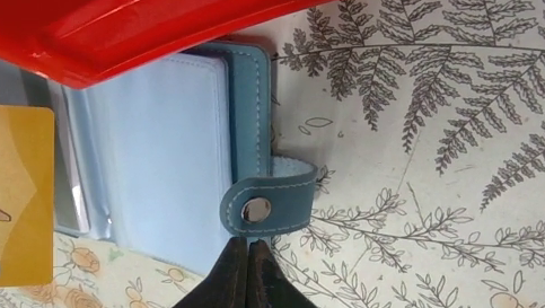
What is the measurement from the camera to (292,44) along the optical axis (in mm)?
160

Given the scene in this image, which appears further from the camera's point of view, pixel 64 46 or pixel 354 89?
pixel 354 89

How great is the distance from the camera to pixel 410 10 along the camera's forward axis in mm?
143

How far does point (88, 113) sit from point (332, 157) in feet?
0.322

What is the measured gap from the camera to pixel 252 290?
99 mm

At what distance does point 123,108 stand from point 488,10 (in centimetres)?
12.5

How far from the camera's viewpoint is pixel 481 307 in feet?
0.577

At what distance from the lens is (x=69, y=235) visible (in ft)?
0.759

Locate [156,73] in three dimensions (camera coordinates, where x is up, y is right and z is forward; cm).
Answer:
(2.8, -4.0, 17.0)

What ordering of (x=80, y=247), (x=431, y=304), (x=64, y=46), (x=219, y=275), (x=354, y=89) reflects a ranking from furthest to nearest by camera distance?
(x=80, y=247), (x=431, y=304), (x=354, y=89), (x=64, y=46), (x=219, y=275)

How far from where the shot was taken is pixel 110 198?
8.22 inches

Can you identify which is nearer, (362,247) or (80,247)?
(362,247)

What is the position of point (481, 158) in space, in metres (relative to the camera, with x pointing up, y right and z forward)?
(-0.002, 0.064, 0.153)

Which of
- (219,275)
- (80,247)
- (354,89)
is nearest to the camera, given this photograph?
(219,275)

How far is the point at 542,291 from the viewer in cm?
16.5

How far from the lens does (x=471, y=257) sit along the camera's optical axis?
0.169 meters

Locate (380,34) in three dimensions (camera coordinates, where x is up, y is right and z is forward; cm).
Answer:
(3.5, 3.2, 14.9)

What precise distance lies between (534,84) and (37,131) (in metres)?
0.171

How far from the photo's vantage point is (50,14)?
140mm

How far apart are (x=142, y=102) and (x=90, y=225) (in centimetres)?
7.7

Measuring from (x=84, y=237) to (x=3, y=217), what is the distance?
4.3 centimetres

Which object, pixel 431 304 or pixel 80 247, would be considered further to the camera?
pixel 80 247

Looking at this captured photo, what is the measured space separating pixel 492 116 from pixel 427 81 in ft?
0.071
